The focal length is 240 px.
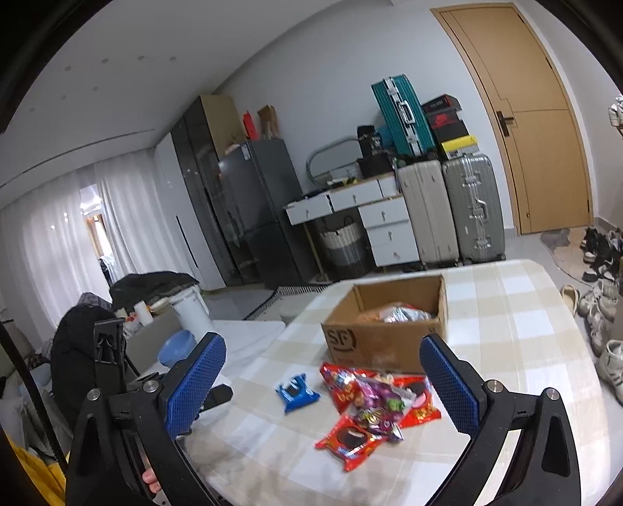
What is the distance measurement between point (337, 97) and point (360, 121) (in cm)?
42.2

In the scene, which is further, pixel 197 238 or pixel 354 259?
pixel 197 238

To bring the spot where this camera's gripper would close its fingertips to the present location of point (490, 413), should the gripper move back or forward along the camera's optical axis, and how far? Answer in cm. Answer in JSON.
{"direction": "back", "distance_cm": 7.9}

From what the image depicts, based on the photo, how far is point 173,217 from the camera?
345.5 cm

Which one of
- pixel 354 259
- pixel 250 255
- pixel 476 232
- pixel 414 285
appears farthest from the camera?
pixel 250 255

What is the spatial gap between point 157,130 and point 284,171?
2.442 m

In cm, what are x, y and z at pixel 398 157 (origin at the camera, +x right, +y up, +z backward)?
(65.9, 99.7, -185.5)

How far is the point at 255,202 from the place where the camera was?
2510 millimetres

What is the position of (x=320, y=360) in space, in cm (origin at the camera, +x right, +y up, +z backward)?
(-0.7, -20.2, -51.1)

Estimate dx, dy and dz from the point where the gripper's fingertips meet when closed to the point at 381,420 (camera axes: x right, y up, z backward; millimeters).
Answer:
(79, -171, -149)

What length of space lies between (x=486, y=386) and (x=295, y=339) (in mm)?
599

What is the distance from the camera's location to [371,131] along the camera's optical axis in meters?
1.854

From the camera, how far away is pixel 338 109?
7.380ft

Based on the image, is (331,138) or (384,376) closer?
(384,376)

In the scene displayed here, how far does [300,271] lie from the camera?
2637 mm

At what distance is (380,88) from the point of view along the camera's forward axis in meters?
1.610

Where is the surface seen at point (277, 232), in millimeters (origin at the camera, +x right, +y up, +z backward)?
(-498, 411, -2521)

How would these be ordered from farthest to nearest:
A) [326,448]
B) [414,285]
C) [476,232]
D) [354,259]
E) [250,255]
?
[250,255] → [354,259] → [476,232] → [414,285] → [326,448]

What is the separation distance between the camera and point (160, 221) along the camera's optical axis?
10.882 feet

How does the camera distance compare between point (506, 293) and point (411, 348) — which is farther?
point (506, 293)

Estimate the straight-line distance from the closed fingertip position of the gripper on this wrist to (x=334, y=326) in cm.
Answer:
29.1

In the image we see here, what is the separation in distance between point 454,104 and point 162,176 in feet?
14.205

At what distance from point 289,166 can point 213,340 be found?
3004mm

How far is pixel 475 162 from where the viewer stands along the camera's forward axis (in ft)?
4.771

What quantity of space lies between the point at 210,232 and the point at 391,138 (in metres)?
2.750

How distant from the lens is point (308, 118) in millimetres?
2442

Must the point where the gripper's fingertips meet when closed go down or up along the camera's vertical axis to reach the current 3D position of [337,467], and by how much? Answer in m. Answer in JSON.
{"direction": "down", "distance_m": 0.240}
